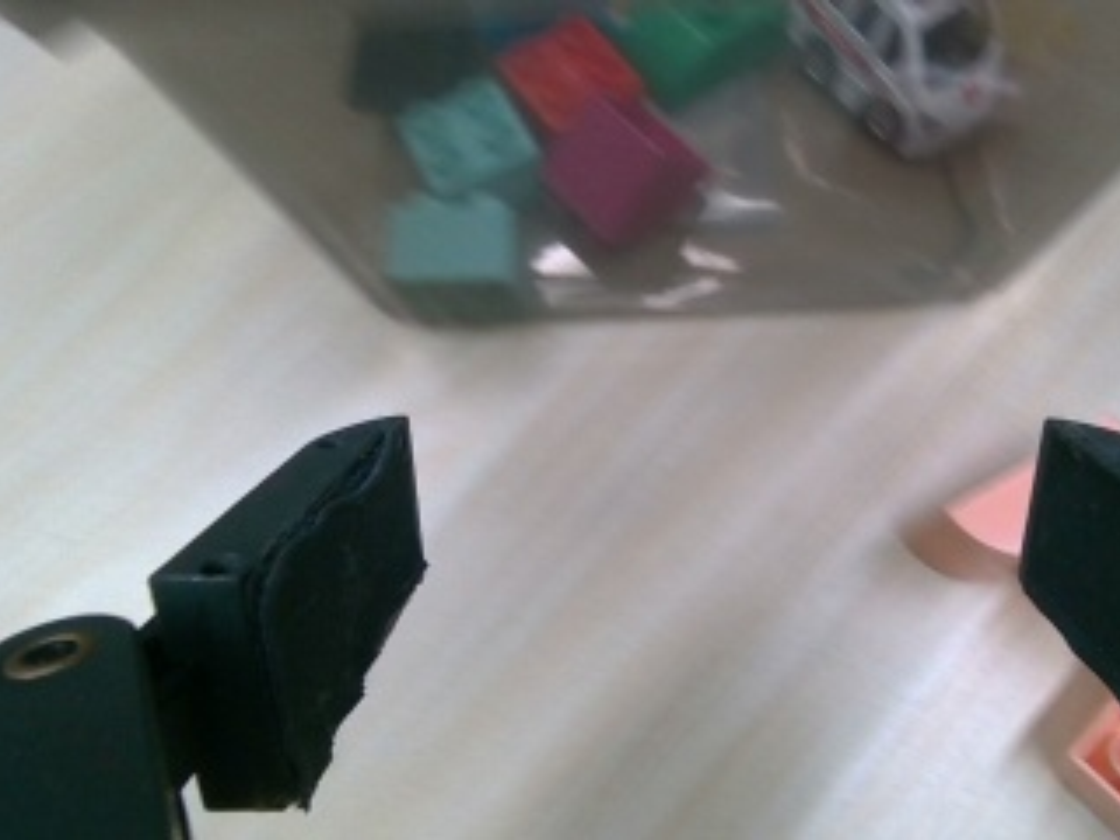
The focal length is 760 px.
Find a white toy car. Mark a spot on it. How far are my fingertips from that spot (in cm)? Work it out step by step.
Where the fingertips would meet: at (718, 471), depth ≈ 11.4 cm
White toy car: at (904, 57), depth ≈ 21.4 cm
Forward = object depth − fingertip depth = 21.4 − 11.4 = 10.0 cm
Right of the fingertips ≈ 6.1 cm
Down from the fingertips ≈ -11.0 cm
Total distance = √(forward² + right² + down²) = √(10.0² + 6.1² + (-11.0)²) = 16.1 cm
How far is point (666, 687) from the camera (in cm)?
18.4
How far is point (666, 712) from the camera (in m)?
0.182
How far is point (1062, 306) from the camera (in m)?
0.220
